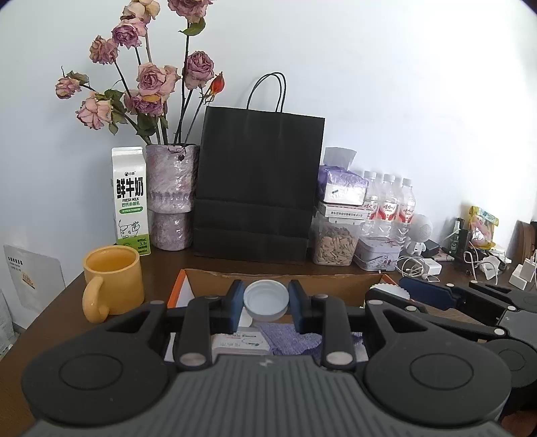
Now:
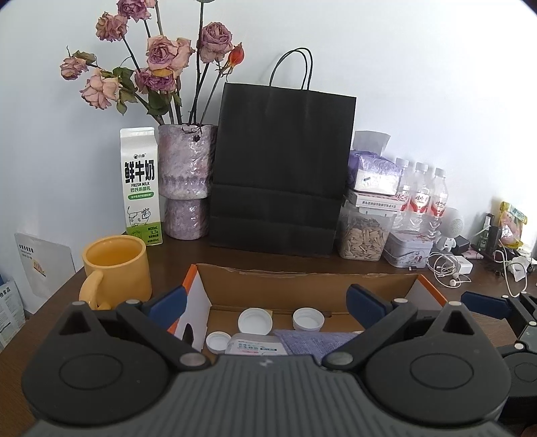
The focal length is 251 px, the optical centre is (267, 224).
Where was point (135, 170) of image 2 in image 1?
[126, 186]
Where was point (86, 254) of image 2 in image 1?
[86, 261]
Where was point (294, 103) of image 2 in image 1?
[269, 125]
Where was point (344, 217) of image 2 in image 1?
[315, 227]
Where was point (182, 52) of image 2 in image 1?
[169, 80]
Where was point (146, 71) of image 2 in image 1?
[137, 96]
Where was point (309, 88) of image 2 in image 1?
[282, 110]
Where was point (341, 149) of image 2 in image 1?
[311, 164]
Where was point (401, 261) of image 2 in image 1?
[371, 264]
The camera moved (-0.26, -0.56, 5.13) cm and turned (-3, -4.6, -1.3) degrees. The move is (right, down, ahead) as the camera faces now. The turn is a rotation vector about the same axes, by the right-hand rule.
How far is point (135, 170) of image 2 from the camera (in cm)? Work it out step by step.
Match in image 1: (126, 186)
Lens distortion: too large to triangulate
Estimated depth ≈ 40.2 cm
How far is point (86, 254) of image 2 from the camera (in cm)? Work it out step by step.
Match in image 1: (86, 261)
Lens distortion: too large to triangulate
Estimated depth ≈ 27.3 cm
